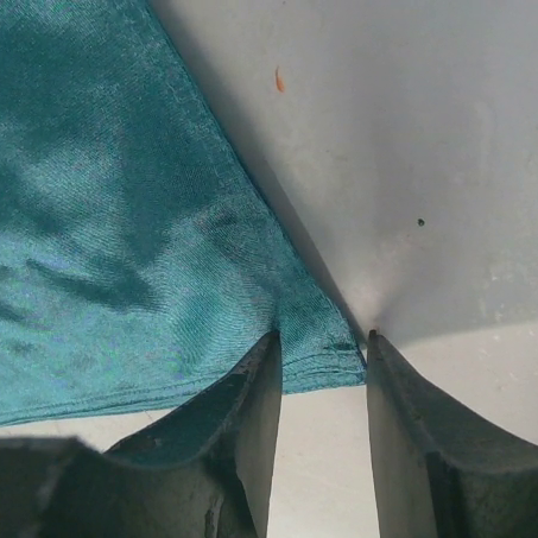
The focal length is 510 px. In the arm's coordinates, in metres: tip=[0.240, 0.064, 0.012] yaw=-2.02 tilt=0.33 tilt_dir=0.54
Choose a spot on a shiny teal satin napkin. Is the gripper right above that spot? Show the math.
Shiny teal satin napkin: pixel (63, 270)
Going straight down, the gripper lands at: (325, 338)
Gap right in the picture ≈ -0.085 m
Gap up in the picture ≈ 0.009 m
Picture right, in the arm's axes = (cos(yaw), sin(yaw)) = (cos(-2.02), sin(-2.02)) = (-0.434, -0.901)
Picture up, in the arm's axes = (-sin(yaw), cos(yaw)) = (0.901, -0.434)
Move = gap right × picture right + gap up × picture up = -0.085 × (-0.434, -0.901) + 0.009 × (0.901, -0.434) = (0.045, 0.073) m
New position = tip + move = (0.240, 0.064) + (0.045, 0.073) = (0.285, 0.137) m
Distance to move = √(0.045² + 0.073²) = 0.086 m
Lined up (within 0.02 m)? 0.086 ≥ 0.02, so no
